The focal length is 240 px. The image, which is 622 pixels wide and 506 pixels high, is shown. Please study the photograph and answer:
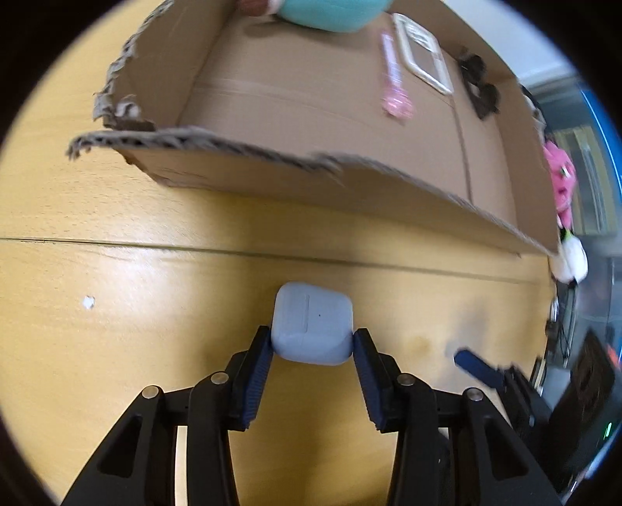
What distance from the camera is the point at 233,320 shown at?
0.406 feet

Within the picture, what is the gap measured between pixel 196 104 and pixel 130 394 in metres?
0.18

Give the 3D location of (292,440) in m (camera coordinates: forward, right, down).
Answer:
(0.137, -0.013, 0.120)

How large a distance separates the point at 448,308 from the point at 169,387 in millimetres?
227

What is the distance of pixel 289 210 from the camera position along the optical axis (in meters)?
0.13

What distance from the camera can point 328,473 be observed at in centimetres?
14.9

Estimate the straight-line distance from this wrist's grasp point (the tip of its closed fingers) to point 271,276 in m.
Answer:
0.04

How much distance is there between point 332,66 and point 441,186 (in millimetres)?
138

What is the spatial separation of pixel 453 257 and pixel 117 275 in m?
0.26

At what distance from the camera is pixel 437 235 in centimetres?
18.3

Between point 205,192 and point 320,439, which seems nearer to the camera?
point 205,192

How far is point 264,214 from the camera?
129 mm

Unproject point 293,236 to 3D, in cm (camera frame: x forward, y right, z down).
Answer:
(13.6, -1.0, -1.9)

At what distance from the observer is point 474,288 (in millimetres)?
212

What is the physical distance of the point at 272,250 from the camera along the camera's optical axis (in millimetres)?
131

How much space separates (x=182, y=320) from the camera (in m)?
0.11

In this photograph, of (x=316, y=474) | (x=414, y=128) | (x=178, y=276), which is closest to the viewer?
(x=178, y=276)

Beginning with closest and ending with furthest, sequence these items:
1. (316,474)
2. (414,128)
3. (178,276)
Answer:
(178,276)
(316,474)
(414,128)

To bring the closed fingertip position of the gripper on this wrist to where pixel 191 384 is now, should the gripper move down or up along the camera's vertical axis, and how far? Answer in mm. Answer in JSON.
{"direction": "down", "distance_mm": 32}

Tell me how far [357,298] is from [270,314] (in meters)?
0.06

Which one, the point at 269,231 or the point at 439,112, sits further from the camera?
the point at 439,112

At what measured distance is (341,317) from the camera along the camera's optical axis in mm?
118

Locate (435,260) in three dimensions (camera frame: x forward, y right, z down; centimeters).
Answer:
(18.2, 10.5, -0.7)

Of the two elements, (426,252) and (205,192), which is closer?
(205,192)

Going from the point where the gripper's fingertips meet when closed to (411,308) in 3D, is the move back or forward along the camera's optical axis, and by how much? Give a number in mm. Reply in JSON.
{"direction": "forward", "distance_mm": 42}

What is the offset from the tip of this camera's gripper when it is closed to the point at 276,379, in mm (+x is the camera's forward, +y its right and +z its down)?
(2, -21, 32)

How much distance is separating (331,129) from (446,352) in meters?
0.22
